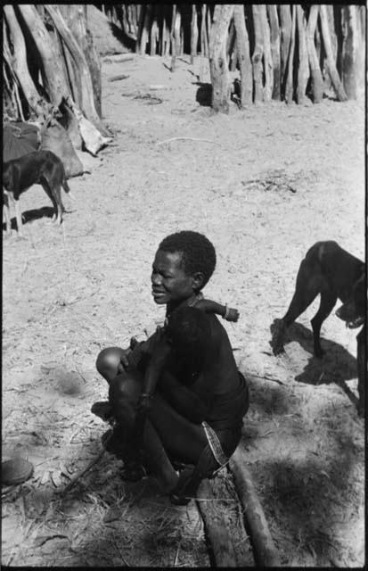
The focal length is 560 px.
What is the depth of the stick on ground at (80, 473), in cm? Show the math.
Endpoints: (59, 495), (105, 451)
True size ≈ 32.5 cm
Size in pixels = √((105 − 59)² + (495 − 451)²) = 64 px
Depth = focal length × true size / size in pixels = 560 × 32.5 / 64 = 284.4 cm
